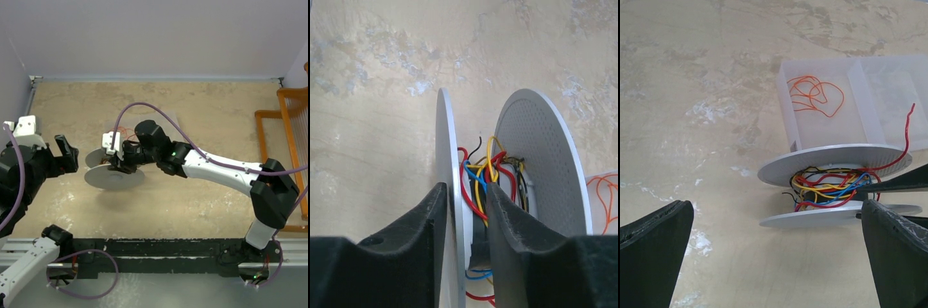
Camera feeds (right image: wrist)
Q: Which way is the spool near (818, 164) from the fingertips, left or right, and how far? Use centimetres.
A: right: 3.9
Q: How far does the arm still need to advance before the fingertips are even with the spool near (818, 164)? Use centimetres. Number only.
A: 13.6
